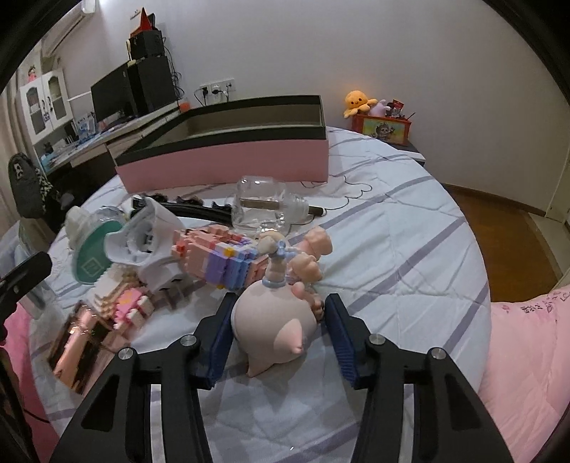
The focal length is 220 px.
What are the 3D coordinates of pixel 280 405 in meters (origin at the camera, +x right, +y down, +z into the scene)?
(0.000, 0.075, 0.082)

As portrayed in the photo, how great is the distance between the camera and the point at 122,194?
251 mm

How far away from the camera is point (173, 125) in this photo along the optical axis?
331 millimetres

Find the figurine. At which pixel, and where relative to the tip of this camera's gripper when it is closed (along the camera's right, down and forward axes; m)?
(274,328), offset (-0.003, -0.004, -0.049)

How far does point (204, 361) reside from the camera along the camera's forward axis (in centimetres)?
6.6

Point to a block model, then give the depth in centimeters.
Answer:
(221, 256), 10.2 centimeters

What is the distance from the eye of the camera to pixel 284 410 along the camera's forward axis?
0.262 ft

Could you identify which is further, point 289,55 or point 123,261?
point 289,55

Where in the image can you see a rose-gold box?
[82, 338]

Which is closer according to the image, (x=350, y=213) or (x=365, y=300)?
(x=365, y=300)

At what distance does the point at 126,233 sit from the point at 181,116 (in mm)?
337

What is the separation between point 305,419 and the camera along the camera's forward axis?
76 mm

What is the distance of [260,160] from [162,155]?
115mm

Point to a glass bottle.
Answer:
(264, 203)

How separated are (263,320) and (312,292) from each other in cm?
3.8

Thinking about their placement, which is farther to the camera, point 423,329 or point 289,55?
point 289,55

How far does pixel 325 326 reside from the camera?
0.108 m

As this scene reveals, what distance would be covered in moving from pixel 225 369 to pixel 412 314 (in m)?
0.107

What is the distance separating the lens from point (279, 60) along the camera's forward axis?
36.89 inches

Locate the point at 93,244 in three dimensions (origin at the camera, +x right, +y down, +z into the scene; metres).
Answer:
(-0.143, 0.000, 0.122)

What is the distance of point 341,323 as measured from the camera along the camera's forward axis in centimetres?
8.6

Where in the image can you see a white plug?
(150, 232)
